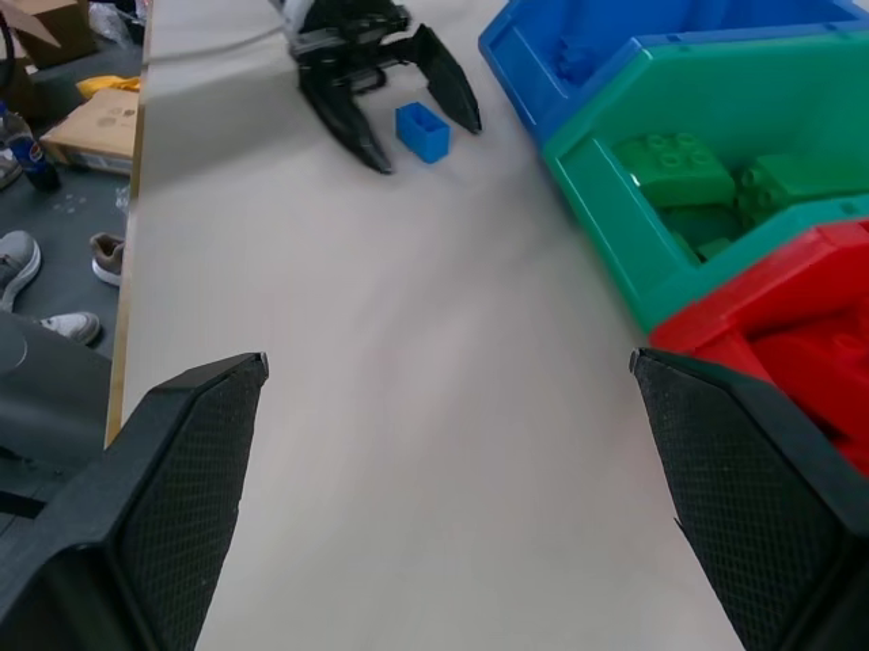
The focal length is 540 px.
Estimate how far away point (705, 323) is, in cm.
18.9
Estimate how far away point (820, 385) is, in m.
0.185
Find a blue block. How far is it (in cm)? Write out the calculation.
Pixel: (421, 129)
Endpoints: (397, 109), (447, 152)
Size in pixels = √((447 - 397)² + (152 - 109)²) = 66 px
True size ≈ 3.8 cm
Distance = focal length × true size / size in pixels = 540 × 3.8 / 66 = 31.1 cm
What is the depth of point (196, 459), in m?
0.071
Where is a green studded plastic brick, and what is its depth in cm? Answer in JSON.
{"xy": [676, 172], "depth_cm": 24.9}
